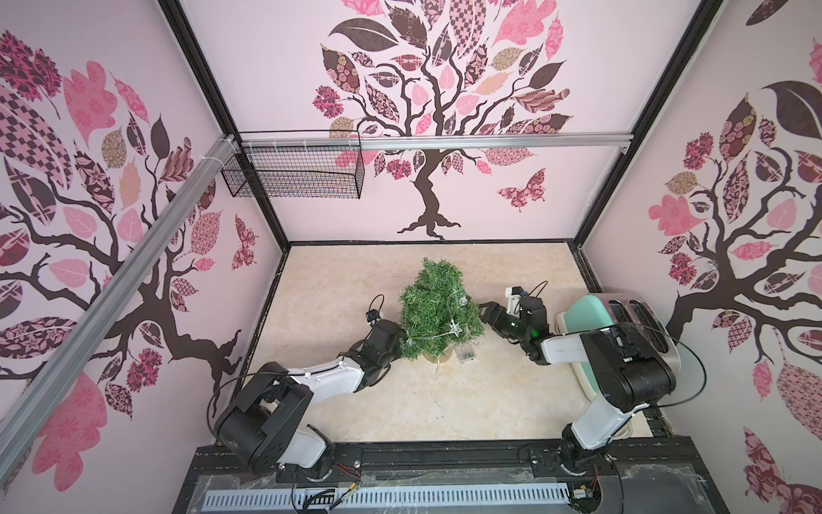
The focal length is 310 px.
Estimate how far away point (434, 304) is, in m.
0.706
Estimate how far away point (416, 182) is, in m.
1.093
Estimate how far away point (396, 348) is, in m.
0.817
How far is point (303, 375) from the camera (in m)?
0.508
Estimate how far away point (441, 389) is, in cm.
87.3
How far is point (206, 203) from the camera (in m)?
0.827
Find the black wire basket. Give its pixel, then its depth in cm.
(337, 172), 81.7 cm
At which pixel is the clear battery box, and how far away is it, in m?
(467, 354), 0.930 m
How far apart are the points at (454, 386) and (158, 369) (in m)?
0.704
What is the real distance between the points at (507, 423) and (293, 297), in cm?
79.2
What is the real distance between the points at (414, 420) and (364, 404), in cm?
14.3
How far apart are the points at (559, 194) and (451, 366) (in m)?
0.751
